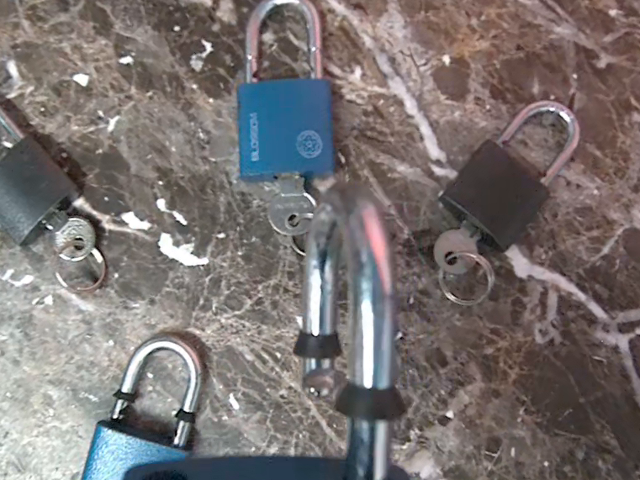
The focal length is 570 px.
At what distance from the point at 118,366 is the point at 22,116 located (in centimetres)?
10.5

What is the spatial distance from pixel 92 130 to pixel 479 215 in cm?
15.8

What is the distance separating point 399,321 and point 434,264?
26 mm

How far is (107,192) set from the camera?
0.741ft

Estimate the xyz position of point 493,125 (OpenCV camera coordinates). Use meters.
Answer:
(0.069, -0.042, 0.244)

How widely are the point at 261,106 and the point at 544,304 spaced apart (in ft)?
0.441

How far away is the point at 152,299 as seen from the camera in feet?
0.729

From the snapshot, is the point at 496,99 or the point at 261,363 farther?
the point at 496,99

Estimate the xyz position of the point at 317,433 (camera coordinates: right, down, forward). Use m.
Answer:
(-0.002, 0.073, 0.222)

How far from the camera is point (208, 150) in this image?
0.232 m

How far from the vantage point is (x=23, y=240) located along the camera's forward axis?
8.35 inches

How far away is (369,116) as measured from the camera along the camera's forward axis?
0.240 m

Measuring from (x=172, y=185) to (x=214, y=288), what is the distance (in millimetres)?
43

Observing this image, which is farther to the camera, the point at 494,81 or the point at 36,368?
the point at 494,81

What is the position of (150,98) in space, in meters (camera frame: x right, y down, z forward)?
(-0.071, -0.054, 0.232)

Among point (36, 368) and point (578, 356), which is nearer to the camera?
point (36, 368)

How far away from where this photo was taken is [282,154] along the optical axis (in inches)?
8.64

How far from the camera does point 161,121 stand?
0.232 meters

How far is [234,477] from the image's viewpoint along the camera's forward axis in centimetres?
8.2

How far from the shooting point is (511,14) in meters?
0.250

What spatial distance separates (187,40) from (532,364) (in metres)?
0.187
